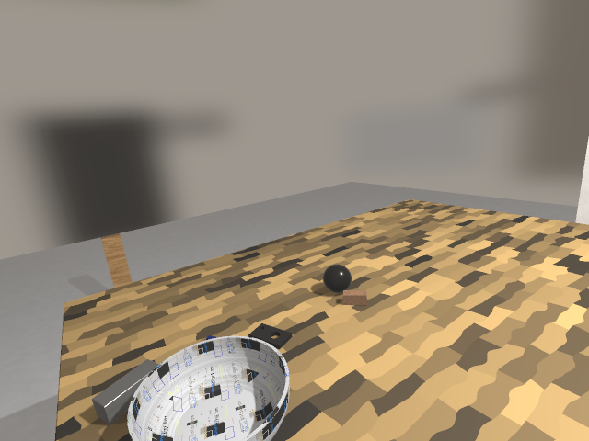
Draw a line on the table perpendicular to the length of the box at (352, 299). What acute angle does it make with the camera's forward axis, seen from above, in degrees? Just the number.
11
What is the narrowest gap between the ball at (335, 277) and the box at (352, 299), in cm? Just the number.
1
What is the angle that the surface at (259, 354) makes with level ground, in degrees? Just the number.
78
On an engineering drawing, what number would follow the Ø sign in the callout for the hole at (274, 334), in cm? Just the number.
2
